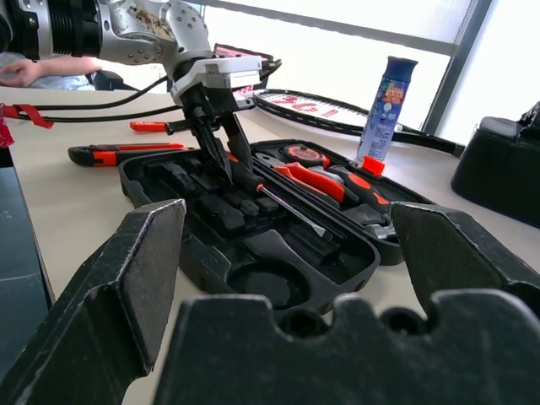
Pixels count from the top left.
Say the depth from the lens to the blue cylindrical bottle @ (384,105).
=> 49.5 cm.
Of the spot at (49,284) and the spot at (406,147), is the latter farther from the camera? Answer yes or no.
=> yes
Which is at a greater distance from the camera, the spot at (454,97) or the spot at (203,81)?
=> The spot at (454,97), I'd say.
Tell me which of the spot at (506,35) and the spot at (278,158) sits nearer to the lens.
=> The spot at (278,158), it seems.
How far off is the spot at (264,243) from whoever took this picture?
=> I'd say 27.1 cm.
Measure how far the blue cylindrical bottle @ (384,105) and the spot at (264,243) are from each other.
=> Straight line: 33.4 cm.
